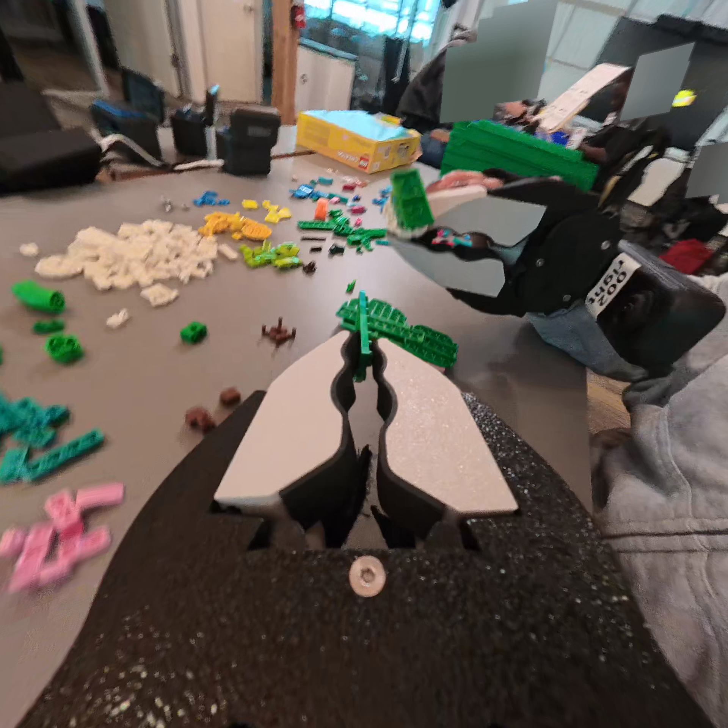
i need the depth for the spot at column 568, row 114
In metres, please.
1.945 metres or so.
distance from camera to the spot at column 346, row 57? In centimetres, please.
Somewhere near 367.4 centimetres.
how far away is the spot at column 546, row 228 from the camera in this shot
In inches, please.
Estimated at 7.8 inches.
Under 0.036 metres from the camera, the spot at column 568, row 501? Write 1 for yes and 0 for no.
0
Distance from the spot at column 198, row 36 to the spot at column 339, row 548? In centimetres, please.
roughly 515.0 centimetres
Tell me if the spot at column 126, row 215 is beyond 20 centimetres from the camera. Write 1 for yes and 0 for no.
1
